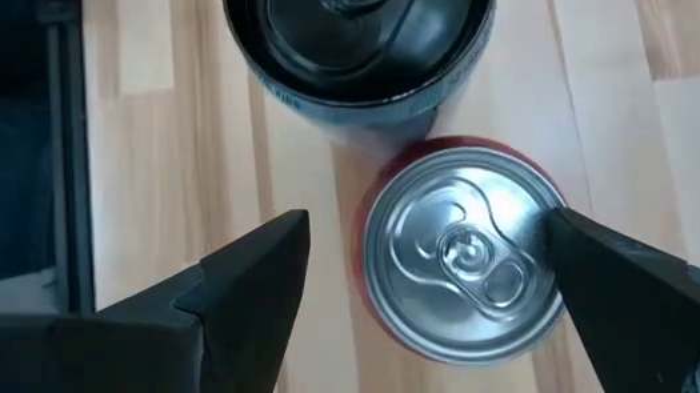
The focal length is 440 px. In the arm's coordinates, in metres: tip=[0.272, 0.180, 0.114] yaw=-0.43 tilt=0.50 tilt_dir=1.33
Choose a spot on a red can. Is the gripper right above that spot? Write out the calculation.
Red can: pixel (463, 252)
Going straight down, the gripper lands at: (433, 229)
Error right in the picture ≈ 0.007 m
Error up in the picture ≈ -0.007 m
Picture right, in the arm's axes = (cos(yaw), sin(yaw)) = (cos(-0.43), sin(-0.43)) = (0.909, -0.417)
Picture up, in the arm's axes = (-sin(yaw), cos(yaw)) = (0.417, 0.909)
Move = error right × picture right + error up × picture up = 0.007 × (0.909, -0.417) + (-0.007) × (0.417, 0.909) = (0.003, -0.009) m
Target = tip + move = (0.272, 0.180) + (0.003, -0.009) = (0.275, 0.171) m
Length of the move = √(0.003² + (-0.009)²) = 0.009 m
Lined up (within 0.02 m)? 0.009 < 0.02, so yes
